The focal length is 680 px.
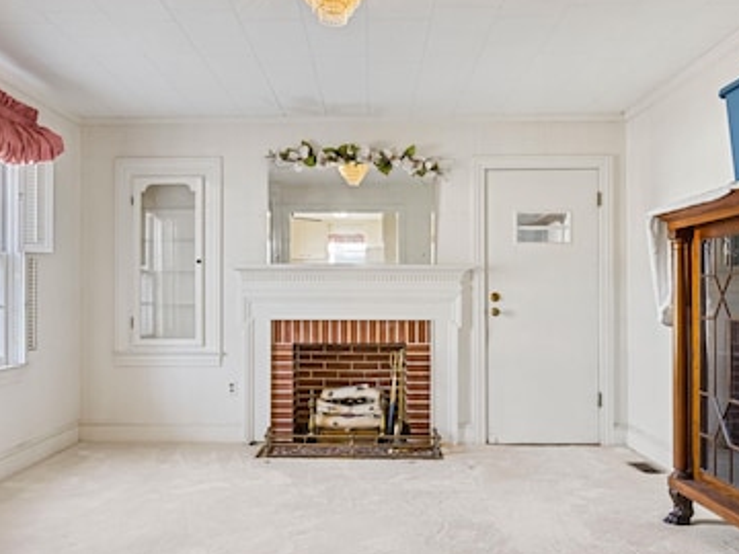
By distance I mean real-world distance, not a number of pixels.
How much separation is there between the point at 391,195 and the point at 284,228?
2.67 feet

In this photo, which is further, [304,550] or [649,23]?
[649,23]

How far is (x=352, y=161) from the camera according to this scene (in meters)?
4.83

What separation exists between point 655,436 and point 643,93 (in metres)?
2.18

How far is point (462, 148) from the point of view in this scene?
498 cm

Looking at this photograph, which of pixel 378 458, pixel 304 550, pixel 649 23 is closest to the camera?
pixel 304 550

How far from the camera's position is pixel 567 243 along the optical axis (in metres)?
4.97

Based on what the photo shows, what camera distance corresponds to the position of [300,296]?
4837mm

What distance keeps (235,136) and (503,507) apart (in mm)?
3127

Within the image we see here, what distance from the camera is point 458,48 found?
141 inches

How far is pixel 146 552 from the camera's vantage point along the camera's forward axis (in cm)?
273

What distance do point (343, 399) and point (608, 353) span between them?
75.4 inches

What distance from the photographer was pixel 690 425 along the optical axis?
3.16m

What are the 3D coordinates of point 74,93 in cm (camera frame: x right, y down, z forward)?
(-187, -116, 429)

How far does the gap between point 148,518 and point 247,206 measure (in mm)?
2424

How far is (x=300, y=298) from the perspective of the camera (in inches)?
190

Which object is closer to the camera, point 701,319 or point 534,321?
point 701,319

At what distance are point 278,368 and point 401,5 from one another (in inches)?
107

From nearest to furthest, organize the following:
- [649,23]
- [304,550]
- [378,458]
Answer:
[304,550] < [649,23] < [378,458]

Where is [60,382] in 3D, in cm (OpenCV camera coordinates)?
(-211, 72, 455)

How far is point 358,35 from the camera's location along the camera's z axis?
11.2 feet

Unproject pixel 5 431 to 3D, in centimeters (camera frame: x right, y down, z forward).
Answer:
(-210, 89, 383)

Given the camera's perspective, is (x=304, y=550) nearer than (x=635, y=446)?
Yes
